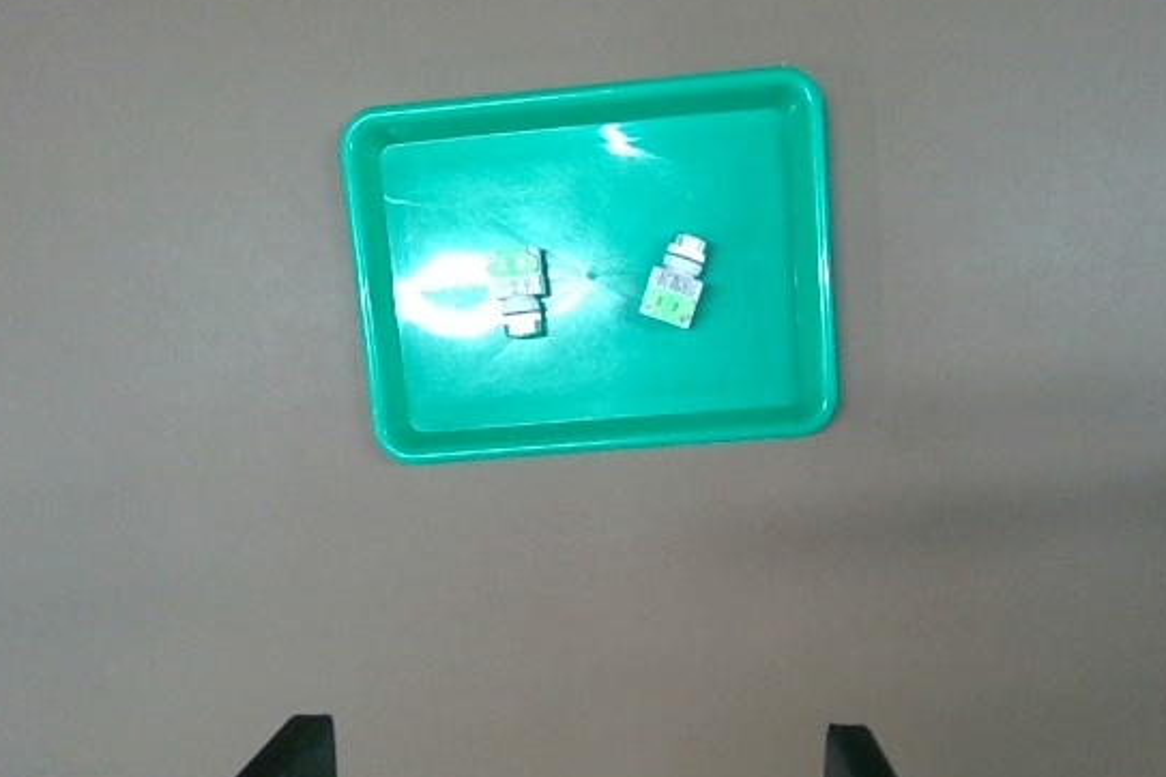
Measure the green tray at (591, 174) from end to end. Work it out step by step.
True size ≈ 33.4 cm
Endpoints: (358, 284), (827, 248)
Apparent size = √((827 - 358)² + (284 - 248)²) = 470 px
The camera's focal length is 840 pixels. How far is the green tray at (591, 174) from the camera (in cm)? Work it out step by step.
Distance = focal length × true size / apparent size = 840 × 33.4 / 470 = 59.7 cm
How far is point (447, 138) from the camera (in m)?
0.602
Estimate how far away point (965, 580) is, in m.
0.634
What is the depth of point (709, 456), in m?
0.628
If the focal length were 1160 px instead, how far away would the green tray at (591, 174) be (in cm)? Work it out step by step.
Distance = focal length × true size / apparent size = 1160 × 33.4 / 470 = 82.4 cm
